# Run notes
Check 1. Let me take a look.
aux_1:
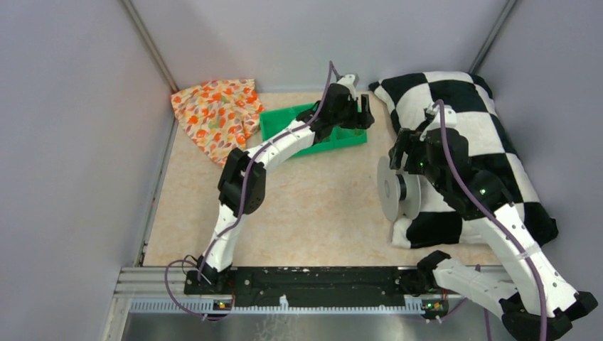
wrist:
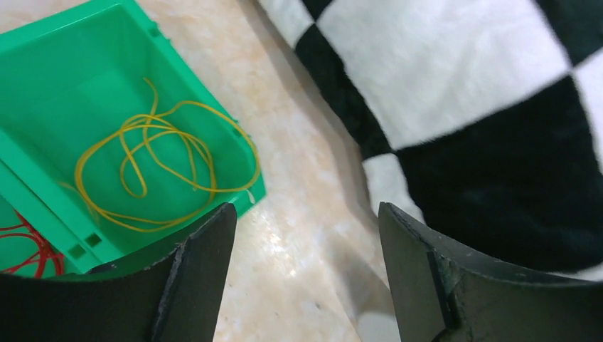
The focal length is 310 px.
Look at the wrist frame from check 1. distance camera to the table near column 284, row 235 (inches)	12
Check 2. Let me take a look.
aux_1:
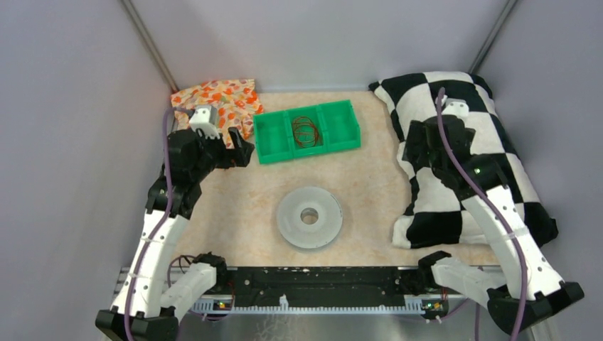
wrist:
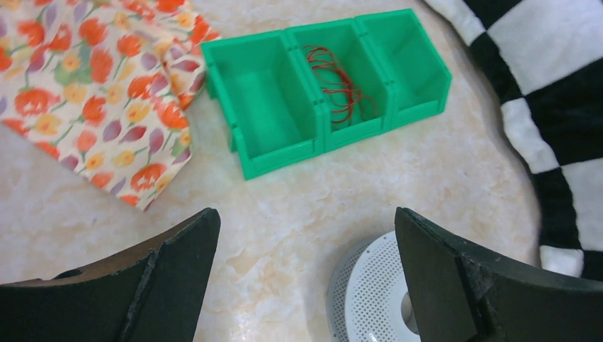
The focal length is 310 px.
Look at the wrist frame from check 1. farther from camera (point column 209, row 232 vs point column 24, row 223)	point column 24, row 223
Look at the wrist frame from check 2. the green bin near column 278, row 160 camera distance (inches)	16
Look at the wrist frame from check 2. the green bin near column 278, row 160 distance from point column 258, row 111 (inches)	4
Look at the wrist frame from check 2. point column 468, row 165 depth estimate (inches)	22
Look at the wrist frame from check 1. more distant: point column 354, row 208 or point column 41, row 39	point column 354, row 208
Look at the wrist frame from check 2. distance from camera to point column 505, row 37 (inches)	22
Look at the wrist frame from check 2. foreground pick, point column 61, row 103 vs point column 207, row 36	point column 61, row 103
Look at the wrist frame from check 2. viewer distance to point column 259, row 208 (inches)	17
